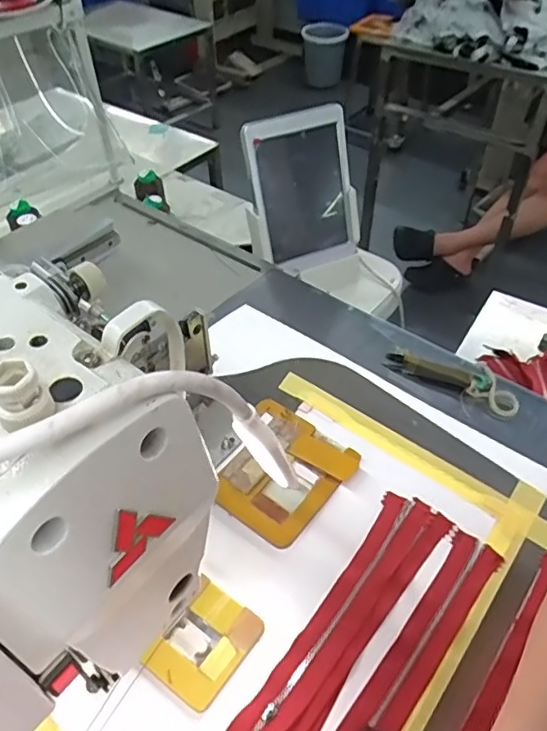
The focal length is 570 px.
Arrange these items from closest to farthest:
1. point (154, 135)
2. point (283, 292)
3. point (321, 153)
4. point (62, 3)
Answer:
point (283, 292) → point (321, 153) → point (62, 3) → point (154, 135)

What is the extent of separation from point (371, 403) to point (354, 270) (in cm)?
37.7

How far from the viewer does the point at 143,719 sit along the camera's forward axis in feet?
1.220

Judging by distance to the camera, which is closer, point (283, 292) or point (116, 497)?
point (116, 497)

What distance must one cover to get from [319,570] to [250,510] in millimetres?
75

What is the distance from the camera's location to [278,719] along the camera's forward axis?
36.6 cm

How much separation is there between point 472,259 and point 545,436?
67.35 inches

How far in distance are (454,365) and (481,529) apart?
0.596ft

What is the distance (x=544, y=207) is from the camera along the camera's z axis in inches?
73.83

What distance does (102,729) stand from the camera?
368mm

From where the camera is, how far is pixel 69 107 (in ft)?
3.382

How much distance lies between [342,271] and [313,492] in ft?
1.557

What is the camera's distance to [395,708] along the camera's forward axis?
376mm

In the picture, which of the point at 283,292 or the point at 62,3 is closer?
the point at 283,292

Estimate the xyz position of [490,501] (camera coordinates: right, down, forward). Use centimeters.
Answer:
(18.1, 11.3, 47.7)

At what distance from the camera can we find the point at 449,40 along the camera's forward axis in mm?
1740

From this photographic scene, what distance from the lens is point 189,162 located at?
205.9 cm

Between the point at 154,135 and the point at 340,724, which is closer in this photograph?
the point at 340,724

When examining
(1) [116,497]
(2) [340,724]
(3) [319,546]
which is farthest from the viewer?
(3) [319,546]

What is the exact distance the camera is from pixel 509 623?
420 millimetres

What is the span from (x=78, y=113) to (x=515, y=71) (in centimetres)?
120.4

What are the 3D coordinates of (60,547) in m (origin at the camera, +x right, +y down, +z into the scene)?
(-0.077, 0.066, 0.208)

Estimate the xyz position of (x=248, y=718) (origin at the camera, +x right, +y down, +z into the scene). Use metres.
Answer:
(-0.016, 0.228, 0.371)
